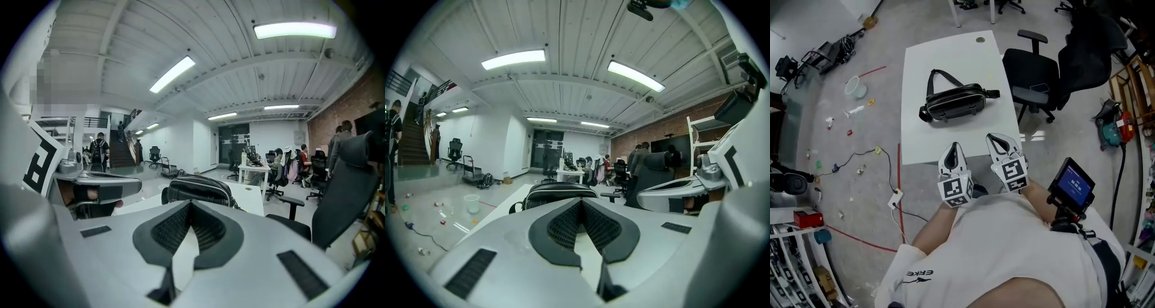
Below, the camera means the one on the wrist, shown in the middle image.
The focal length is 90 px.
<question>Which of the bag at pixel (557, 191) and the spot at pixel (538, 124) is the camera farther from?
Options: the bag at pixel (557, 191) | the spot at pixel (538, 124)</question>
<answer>the spot at pixel (538, 124)</answer>
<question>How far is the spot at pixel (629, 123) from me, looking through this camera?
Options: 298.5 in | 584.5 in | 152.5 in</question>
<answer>152.5 in</answer>
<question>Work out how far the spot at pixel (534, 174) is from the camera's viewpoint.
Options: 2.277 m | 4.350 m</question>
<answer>4.350 m</answer>
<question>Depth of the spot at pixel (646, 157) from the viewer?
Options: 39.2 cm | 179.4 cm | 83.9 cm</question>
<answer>83.9 cm</answer>
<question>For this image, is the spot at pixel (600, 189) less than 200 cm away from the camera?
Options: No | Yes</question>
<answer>No</answer>
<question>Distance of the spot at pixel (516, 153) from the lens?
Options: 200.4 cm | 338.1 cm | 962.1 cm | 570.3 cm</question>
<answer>338.1 cm</answer>
